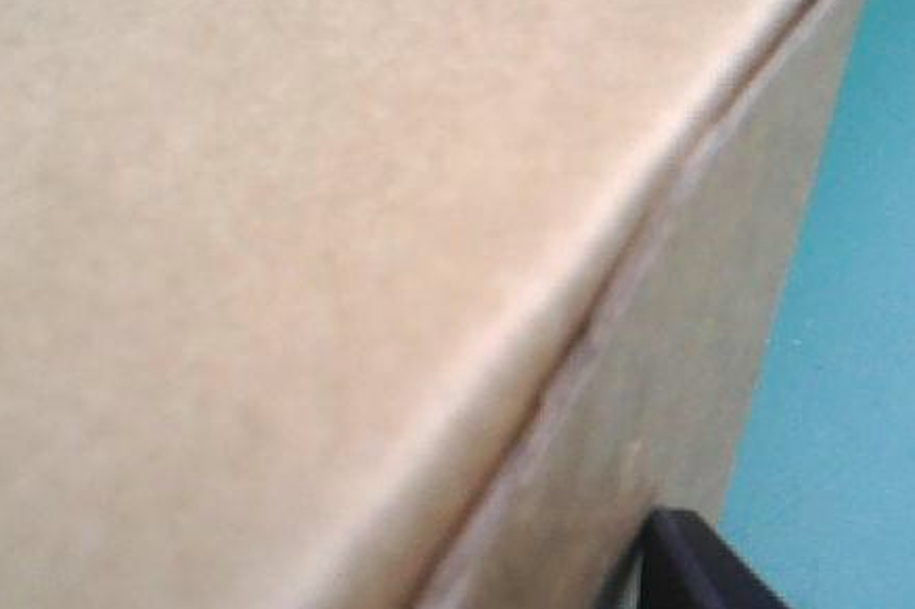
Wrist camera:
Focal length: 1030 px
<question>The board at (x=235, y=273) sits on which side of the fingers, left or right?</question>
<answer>left</answer>
